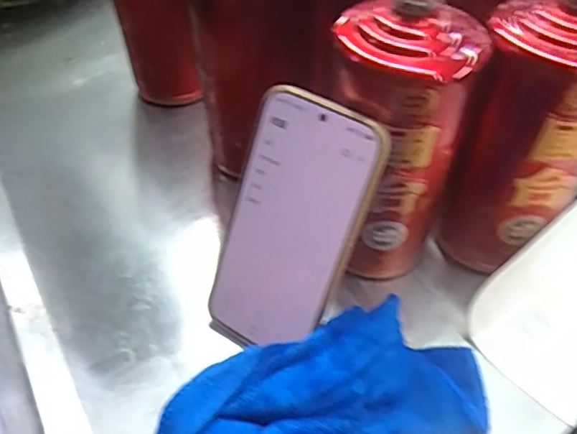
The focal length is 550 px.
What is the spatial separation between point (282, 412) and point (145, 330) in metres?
0.123

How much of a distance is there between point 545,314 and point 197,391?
23.4 cm

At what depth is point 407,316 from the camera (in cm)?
36.6

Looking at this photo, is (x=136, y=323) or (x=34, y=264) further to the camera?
(x=34, y=264)

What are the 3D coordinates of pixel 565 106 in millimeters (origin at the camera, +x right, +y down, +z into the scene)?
(141, -56, 278)

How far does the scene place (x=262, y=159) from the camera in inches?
12.33

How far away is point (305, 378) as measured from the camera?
0.956 feet

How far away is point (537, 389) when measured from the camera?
350mm

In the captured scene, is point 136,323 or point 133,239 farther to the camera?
point 133,239

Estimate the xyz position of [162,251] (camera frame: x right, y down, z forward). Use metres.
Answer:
(-0.092, 0.026, 0.402)

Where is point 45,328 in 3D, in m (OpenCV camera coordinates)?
(-0.158, 0.073, 0.357)

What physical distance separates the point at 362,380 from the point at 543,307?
145 mm

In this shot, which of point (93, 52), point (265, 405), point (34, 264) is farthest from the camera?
point (93, 52)

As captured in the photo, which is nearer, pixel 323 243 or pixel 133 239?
pixel 323 243

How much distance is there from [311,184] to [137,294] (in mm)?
157

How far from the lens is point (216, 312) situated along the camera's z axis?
0.353 m

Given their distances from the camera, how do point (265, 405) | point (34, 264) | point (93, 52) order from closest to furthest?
1. point (265, 405)
2. point (34, 264)
3. point (93, 52)

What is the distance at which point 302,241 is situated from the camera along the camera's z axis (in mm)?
318

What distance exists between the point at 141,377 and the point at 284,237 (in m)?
0.125

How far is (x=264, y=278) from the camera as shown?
33.6cm

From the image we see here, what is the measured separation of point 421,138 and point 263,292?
5.21 inches

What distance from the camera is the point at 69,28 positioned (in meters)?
0.616

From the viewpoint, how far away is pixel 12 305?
1.202 ft
